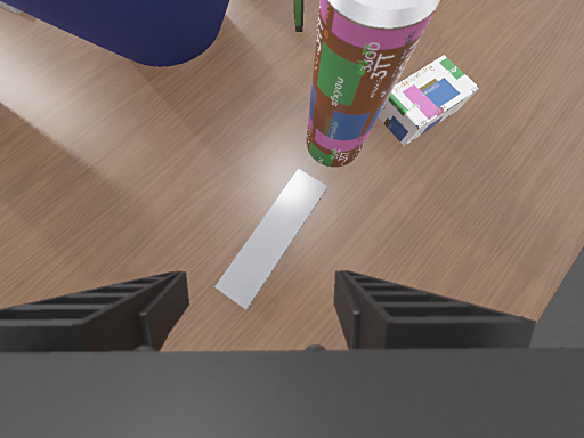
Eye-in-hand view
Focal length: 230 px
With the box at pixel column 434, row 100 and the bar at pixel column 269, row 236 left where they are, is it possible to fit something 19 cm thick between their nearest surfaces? no
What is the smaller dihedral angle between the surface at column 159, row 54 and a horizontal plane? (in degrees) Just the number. 58
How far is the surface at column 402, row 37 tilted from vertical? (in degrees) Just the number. 0
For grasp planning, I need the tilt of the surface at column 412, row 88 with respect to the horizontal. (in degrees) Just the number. 0
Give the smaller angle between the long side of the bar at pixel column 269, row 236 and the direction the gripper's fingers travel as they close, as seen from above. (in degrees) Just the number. 56
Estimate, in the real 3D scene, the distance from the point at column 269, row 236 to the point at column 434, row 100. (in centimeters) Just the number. 19
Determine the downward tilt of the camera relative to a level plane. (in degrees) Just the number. 76
